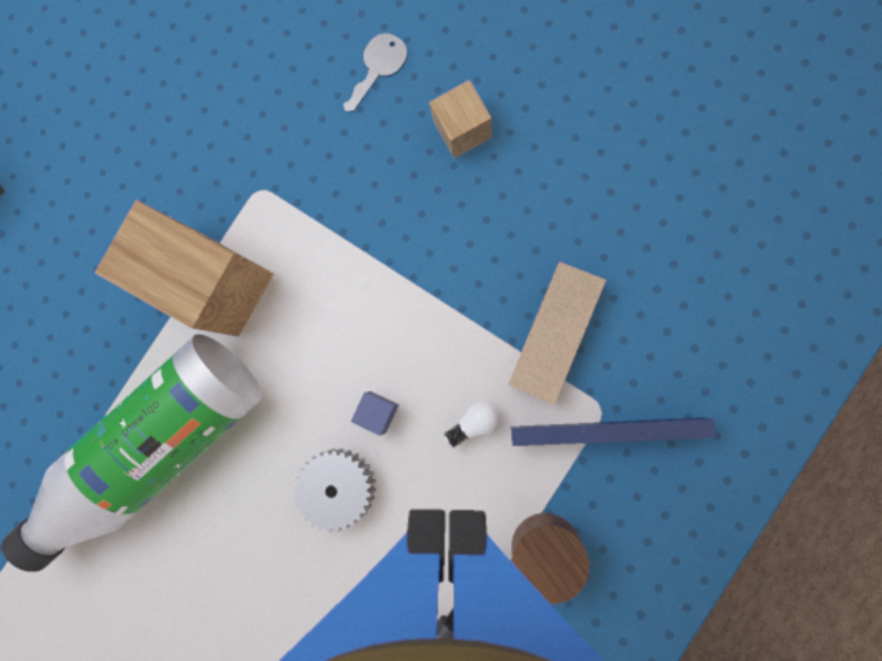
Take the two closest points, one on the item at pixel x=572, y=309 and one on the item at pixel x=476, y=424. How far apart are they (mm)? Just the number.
16
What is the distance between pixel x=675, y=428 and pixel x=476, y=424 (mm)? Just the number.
113
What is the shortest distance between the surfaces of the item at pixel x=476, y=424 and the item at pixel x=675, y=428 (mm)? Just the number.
8
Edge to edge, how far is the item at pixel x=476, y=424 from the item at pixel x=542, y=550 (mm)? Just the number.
56
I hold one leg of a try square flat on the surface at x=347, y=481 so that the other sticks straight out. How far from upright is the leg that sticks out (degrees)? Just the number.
0
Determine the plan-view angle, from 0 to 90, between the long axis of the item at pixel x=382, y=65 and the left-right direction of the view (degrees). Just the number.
55
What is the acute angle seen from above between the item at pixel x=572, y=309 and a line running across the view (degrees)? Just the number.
67
